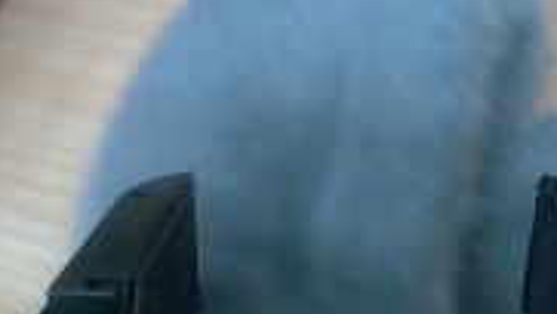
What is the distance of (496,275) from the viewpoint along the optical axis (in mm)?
156

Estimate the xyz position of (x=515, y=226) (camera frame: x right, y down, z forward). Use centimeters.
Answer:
(5.8, 1.7, 16.1)

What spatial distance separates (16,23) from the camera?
273mm

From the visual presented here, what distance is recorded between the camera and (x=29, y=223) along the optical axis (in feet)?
0.707

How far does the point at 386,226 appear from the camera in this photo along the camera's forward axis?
0.410ft

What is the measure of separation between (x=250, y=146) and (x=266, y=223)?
2.3 centimetres

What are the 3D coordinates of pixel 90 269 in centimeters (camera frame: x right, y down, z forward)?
(-2.1, 1.3, 7.4)

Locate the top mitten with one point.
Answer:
[340,106]

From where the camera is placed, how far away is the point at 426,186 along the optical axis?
0.129m

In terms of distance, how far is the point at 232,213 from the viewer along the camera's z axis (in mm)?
141

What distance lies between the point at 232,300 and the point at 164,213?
0.040 metres

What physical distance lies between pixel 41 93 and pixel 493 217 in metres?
0.167

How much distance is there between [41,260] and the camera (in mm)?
206

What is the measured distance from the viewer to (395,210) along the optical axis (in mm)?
126
